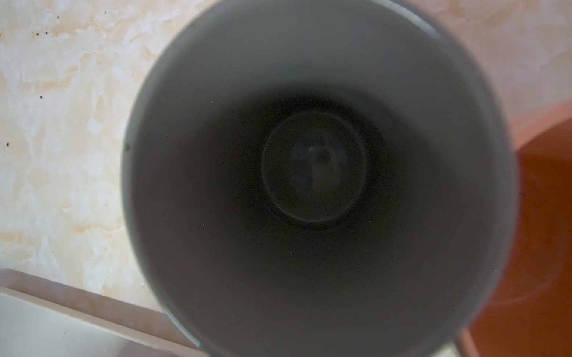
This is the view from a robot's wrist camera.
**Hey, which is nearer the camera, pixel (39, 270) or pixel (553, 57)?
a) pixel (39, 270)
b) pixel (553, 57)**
b

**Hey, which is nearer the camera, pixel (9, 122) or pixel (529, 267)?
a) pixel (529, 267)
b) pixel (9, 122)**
a

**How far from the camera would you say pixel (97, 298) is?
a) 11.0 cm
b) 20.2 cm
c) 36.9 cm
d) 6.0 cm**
b

